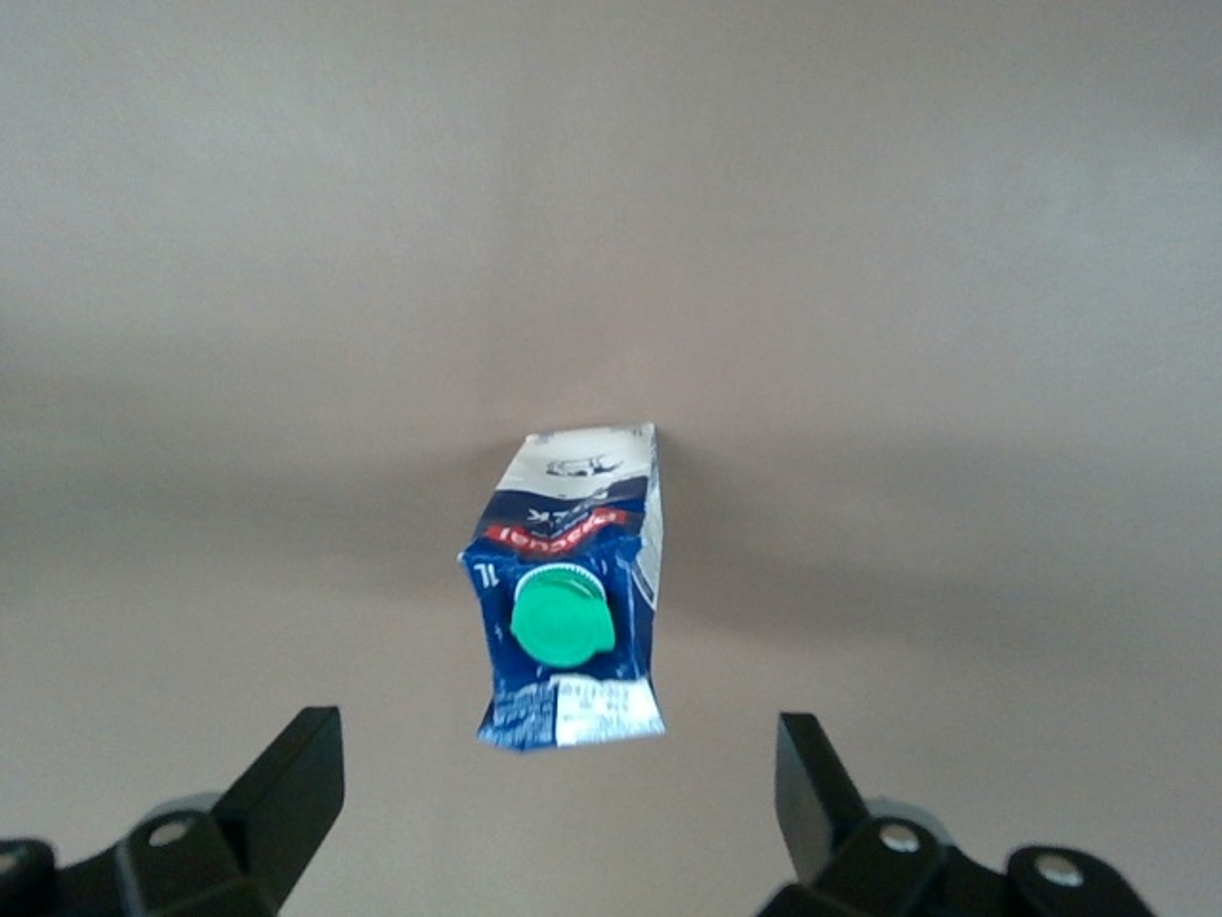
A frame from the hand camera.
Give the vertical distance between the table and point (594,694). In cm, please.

19.4 centimeters

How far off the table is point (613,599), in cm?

18.9 centimeters

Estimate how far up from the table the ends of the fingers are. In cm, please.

27.5 centimeters

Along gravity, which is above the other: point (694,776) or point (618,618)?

point (618,618)

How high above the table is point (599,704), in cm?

19.5 centimeters

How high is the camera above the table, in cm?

41.8 centimeters

